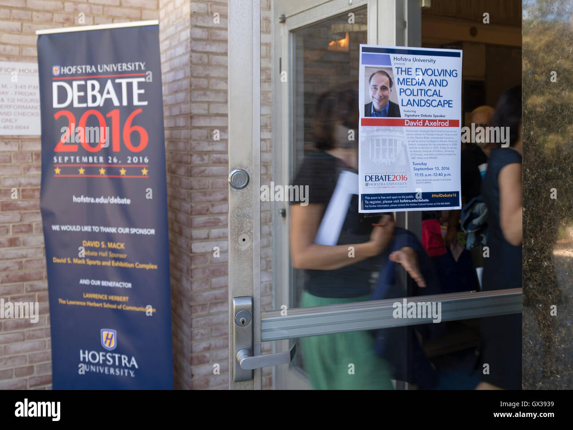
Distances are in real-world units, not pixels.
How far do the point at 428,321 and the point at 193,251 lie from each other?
177 centimetres

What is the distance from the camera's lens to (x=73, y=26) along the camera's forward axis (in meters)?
3.25

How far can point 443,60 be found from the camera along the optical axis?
1.58 m

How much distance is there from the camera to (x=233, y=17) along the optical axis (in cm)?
140

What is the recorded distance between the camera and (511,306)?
1689 mm

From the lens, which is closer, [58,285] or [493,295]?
[493,295]

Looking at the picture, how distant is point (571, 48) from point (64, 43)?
104 inches

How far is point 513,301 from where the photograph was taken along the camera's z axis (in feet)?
5.54

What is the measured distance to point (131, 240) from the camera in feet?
9.66

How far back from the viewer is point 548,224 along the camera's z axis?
1.40 m

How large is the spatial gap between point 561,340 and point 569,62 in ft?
2.44

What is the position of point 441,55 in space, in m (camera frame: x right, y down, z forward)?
(0.48, -0.49, 1.58)

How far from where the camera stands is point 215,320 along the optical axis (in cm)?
316

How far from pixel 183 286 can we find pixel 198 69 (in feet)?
4.38

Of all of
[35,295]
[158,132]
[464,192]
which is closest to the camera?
[464,192]

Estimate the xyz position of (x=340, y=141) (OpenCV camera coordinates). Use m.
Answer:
(0.16, -0.22, 1.52)

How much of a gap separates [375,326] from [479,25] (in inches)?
39.9

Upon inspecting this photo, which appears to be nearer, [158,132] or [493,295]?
[493,295]

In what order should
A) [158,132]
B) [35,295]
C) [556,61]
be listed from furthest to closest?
[35,295], [158,132], [556,61]

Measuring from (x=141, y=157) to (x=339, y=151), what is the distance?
170 centimetres

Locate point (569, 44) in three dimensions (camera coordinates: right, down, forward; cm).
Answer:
(74, -45, 135)

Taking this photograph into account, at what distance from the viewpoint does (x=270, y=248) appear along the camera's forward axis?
4.83ft

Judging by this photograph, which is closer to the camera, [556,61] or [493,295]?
[556,61]
